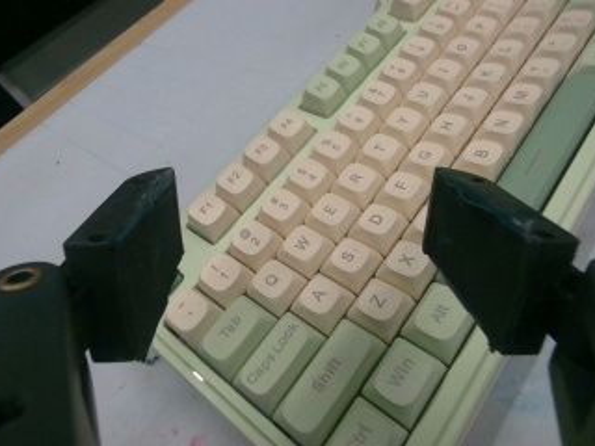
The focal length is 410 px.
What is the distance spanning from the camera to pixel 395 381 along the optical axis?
123mm

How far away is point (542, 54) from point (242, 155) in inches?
5.76

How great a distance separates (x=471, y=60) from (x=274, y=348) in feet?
0.540

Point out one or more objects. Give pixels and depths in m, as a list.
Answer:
- keyboard (372,223): 0.157 m

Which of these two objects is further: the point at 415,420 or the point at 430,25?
the point at 430,25

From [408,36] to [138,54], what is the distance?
0.264 meters

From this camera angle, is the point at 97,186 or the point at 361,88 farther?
the point at 97,186

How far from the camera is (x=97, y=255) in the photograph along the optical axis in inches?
2.83

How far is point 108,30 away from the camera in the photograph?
1.537 meters

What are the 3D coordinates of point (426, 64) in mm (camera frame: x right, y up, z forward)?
(64, 79, 202)

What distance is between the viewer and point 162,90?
1.059ft

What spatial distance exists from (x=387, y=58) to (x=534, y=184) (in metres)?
0.107

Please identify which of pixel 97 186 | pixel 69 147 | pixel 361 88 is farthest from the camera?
pixel 69 147

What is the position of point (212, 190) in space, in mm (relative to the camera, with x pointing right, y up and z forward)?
(-39, 15, 184)

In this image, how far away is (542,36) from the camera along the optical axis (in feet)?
0.660

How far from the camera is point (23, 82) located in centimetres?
136.7

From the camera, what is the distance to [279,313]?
150 millimetres

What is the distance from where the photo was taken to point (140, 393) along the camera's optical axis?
0.174 meters
